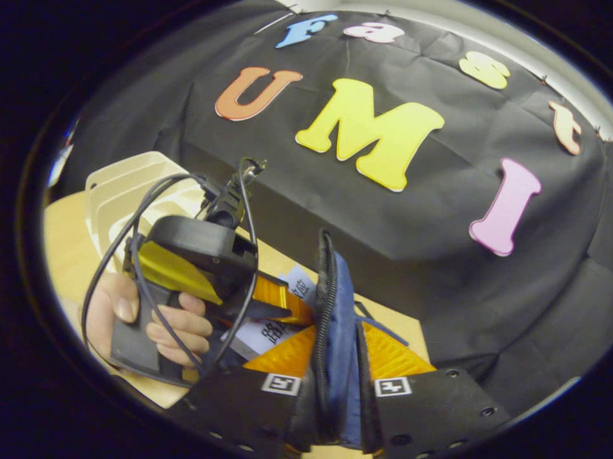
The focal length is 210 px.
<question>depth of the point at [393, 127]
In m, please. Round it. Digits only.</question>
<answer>0.48</answer>
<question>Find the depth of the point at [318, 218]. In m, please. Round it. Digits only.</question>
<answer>0.58</answer>
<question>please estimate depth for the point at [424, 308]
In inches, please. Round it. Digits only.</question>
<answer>22</answer>
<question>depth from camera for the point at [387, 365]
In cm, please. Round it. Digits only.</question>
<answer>7</answer>
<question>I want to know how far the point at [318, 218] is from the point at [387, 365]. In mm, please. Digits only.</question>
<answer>517</answer>
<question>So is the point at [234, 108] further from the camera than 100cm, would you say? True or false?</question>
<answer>false</answer>
